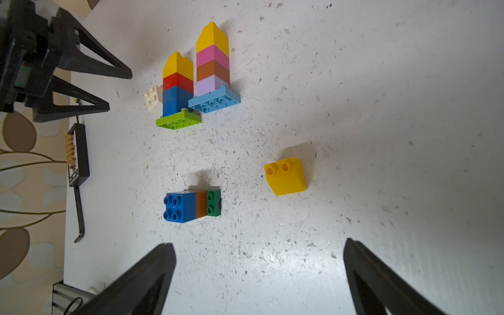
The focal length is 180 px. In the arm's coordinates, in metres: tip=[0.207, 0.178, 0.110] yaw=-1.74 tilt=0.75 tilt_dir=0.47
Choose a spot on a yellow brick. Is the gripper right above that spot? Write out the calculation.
Yellow brick: at (284, 172)
Going straight down, the gripper lands at: (305, 216)
Offset right in the image ≈ -0.009 m
Offset up in the image ≈ 0.043 m
Image right, in the arm's axes = (cos(yaw), sin(yaw)) = (cos(-1.74), sin(-1.74)) = (-0.168, -0.986)
Image up, in the arm's axes = (-sin(yaw), cos(yaw)) = (0.986, -0.168)
Move = offset right × image right + offset up × image up = -0.009 × (-0.168, -0.986) + 0.043 × (0.986, -0.168) = (0.044, 0.002) m
Goal = tip + move = (0.207, 0.178) + (0.044, 0.002) = (0.251, 0.180) m
Length of the move = √(0.044² + 0.002²) = 0.044 m
Lined up (within 0.02 m)? 0.044 ≥ 0.02, so no
